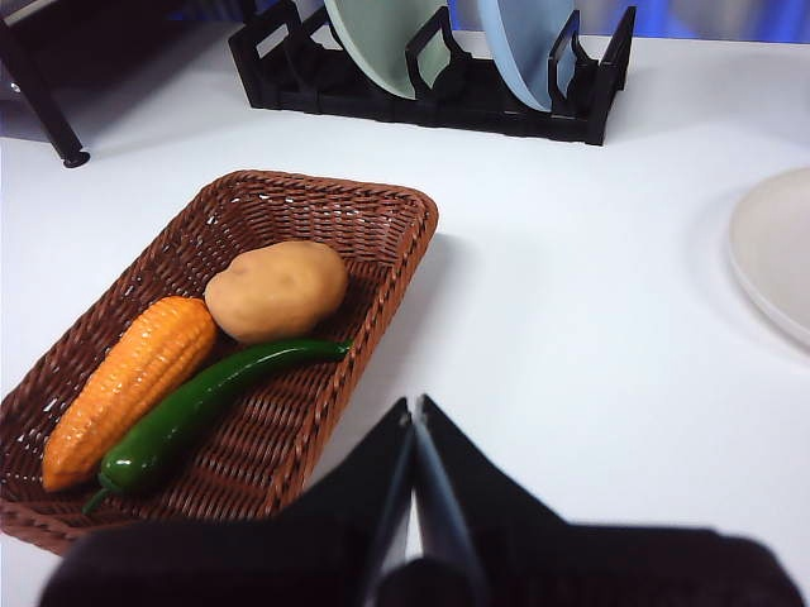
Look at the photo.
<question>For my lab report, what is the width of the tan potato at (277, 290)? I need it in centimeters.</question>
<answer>6.1 cm</answer>
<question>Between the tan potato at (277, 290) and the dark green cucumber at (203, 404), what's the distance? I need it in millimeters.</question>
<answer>80 mm</answer>
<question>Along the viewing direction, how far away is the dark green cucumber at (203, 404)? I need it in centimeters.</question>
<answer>33.5 cm</answer>
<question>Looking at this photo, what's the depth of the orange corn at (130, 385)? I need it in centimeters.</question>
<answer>33.4 cm</answer>
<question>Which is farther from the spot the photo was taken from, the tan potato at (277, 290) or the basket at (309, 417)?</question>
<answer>The tan potato</answer>
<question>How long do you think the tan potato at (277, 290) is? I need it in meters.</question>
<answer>0.092 m</answer>
